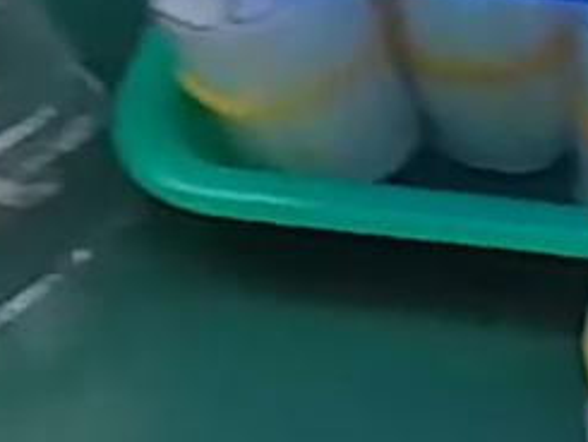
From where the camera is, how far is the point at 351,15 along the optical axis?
0.986 ft

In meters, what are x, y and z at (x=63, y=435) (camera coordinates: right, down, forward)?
(-0.046, 0.043, 0.329)

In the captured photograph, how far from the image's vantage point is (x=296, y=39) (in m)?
0.298

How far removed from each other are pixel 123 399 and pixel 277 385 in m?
0.031

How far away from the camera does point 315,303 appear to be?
34.1cm

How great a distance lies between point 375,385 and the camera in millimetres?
328

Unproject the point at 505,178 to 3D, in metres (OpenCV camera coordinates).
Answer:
(0.044, -0.009, 0.332)

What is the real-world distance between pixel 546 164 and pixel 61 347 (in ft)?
0.353

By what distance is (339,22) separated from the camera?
0.983 ft

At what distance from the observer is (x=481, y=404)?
0.319m

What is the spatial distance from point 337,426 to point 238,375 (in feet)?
0.079

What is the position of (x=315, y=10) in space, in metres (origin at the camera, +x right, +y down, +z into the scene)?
(0.004, -0.038, 0.296)

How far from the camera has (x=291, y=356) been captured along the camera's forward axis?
0.336 m

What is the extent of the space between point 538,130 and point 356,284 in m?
0.051

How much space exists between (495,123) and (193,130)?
6.1 centimetres

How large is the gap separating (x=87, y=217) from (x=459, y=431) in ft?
0.314

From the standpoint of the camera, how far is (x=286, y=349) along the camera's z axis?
1.106 ft

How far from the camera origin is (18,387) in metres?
0.334
